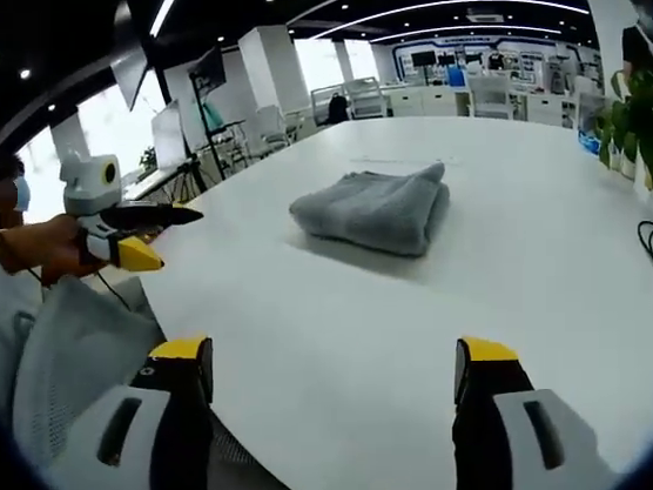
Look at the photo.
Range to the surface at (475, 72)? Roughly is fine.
221 cm.

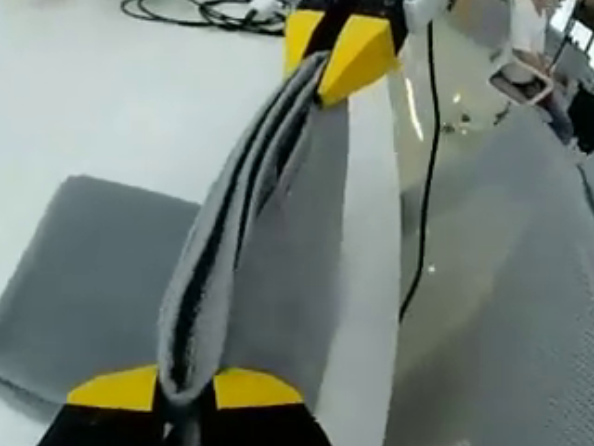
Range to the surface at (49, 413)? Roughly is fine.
18 cm.

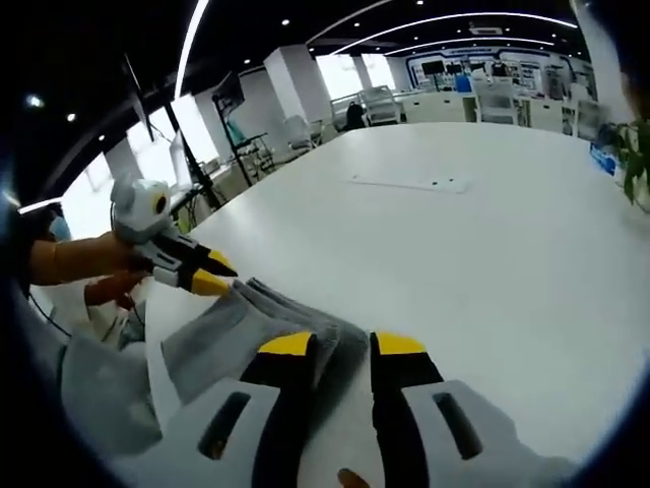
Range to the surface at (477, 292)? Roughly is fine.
17 cm.

